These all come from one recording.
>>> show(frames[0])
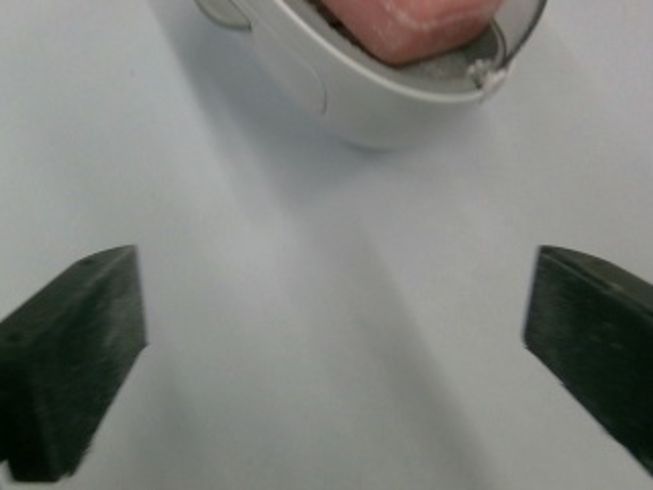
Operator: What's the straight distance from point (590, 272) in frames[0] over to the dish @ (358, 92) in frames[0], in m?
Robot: It's about 0.076 m.
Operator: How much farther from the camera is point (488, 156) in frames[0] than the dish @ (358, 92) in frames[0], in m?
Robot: Approximately 0.044 m.
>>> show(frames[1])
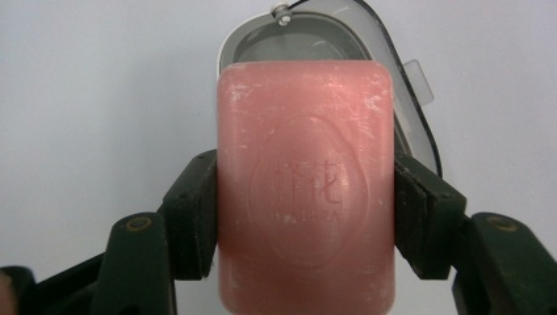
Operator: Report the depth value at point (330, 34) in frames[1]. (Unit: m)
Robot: That's 0.158 m.
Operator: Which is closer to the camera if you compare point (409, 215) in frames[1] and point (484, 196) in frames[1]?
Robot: The closer one is point (409, 215) in frames[1].
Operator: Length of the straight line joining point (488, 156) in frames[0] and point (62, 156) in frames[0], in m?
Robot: Close to 0.164 m.
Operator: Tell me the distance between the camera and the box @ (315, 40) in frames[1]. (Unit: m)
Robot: The box @ (315, 40) in frames[1] sits about 0.166 m away.
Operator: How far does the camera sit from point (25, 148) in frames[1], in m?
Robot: About 0.186 m from the camera.
